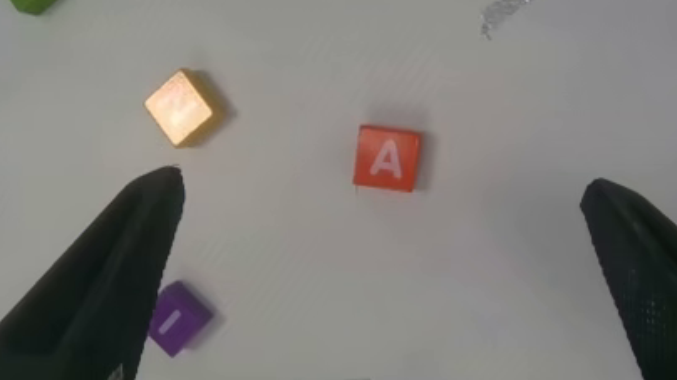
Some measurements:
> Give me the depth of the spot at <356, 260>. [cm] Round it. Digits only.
29
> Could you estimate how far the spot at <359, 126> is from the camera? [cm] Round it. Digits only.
28
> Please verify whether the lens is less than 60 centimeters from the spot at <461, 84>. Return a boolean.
True
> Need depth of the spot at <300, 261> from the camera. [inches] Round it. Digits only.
12
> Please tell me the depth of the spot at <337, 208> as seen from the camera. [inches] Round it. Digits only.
11
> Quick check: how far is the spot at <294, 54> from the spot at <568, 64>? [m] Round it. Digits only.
0.14
